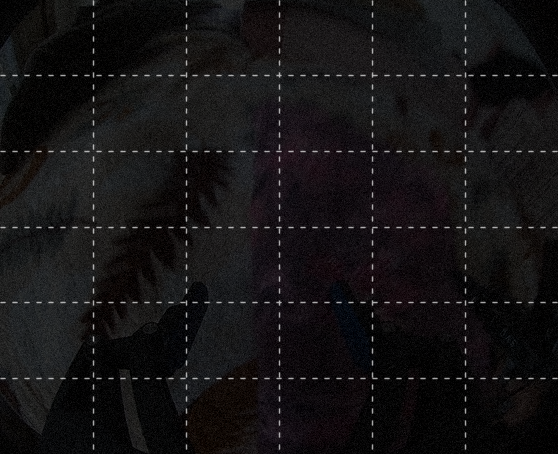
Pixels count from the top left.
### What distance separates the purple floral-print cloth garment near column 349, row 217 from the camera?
About 12.6 centimeters

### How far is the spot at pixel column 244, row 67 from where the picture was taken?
About 27.0 centimeters

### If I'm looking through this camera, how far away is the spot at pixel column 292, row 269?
About 10.4 centimeters

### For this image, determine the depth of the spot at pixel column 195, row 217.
About 14.3 centimeters

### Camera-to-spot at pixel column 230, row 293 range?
About 12.6 centimeters

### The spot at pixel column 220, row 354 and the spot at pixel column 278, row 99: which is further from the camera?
The spot at pixel column 278, row 99

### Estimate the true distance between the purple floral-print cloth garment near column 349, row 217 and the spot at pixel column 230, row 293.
About 8.7 centimeters

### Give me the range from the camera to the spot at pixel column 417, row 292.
About 11.2 centimeters

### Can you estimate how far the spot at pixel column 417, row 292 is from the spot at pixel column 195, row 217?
About 15.9 centimeters

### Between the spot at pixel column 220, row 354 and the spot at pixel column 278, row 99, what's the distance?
About 27.5 centimeters

